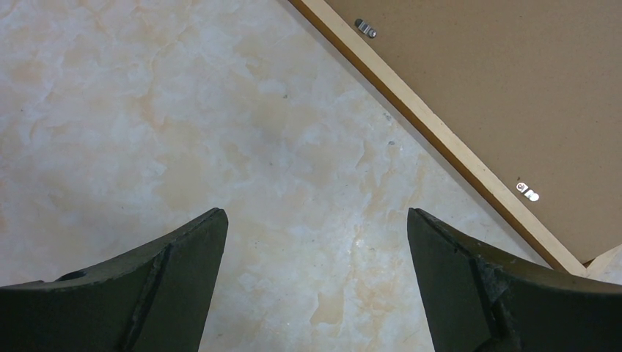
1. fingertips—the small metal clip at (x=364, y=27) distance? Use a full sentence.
The small metal clip at (x=364, y=27) sits 22.3 cm from the gripper's fingertips.
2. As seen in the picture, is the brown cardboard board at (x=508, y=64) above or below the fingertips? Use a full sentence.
The brown cardboard board at (x=508, y=64) appears above the fingertips in the picture.
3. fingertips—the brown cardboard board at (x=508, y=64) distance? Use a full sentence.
The brown cardboard board sits 28.7 cm from the gripper's fingertips.
